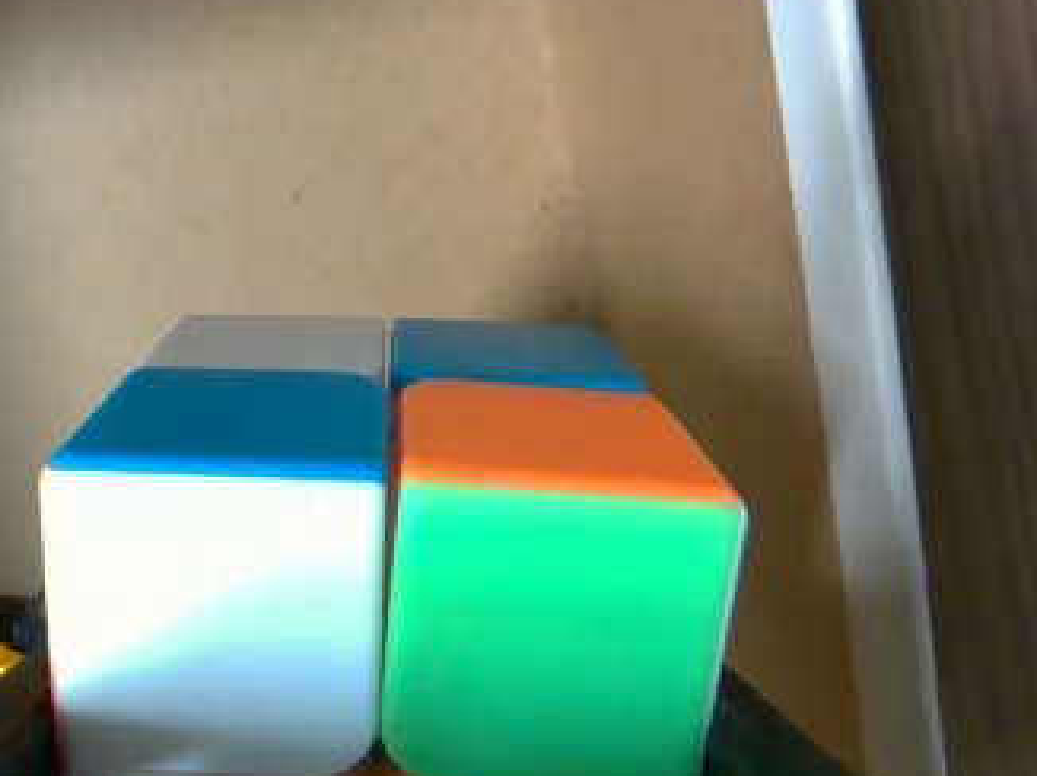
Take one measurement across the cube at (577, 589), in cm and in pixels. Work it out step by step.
Physical span ~ 2.5 cm
Opposite edges: (392, 579), (729, 599)
Span in the image = sqrt((729 - 392)**2 + (599 - 579)**2) = 338 px
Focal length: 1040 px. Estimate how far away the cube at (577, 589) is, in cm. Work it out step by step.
Distance from the camera = focal length * physical span / span in the image = 1040 * 2.5 / 338 = 7.7 cm
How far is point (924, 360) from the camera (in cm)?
20.4
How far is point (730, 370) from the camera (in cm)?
13.5
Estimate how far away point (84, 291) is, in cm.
19.2
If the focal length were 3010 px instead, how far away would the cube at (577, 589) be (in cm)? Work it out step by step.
Distance from the camera = focal length * physical span / span in the image = 3010 * 2.5 / 338 = 22.3 cm
